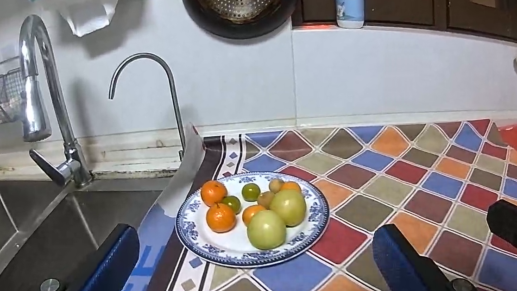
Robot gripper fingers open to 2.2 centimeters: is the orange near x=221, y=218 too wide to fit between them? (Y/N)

Y.

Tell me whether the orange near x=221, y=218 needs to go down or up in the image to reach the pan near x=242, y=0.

up

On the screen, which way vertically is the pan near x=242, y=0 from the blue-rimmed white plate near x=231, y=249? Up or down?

up

